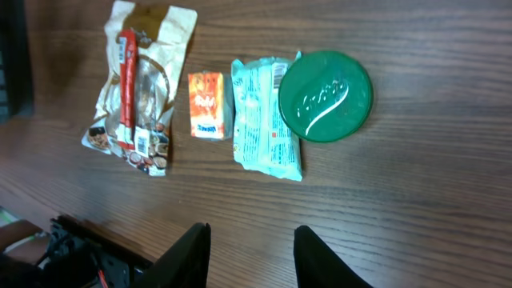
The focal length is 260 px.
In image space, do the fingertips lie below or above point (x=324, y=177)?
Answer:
below
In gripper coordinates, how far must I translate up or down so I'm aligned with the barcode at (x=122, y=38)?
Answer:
5.5cm up
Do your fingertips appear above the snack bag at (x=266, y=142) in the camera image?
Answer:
no
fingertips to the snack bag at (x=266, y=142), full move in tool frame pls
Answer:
1.2cm to the right / 4.2cm down / 17.5cm forward
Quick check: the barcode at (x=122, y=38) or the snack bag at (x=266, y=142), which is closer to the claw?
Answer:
the snack bag
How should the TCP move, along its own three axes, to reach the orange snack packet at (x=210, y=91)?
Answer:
5.0cm to the left / 0.2cm up / 22.0cm forward
